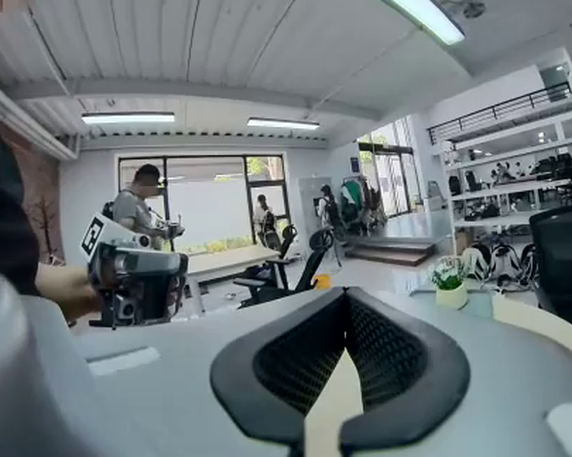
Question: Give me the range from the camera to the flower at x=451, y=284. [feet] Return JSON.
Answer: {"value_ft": 2.0}

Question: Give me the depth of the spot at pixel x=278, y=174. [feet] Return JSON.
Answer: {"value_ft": 16.6}

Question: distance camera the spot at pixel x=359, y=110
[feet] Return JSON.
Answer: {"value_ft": 10.6}

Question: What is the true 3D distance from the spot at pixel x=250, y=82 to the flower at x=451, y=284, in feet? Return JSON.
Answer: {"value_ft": 9.6}

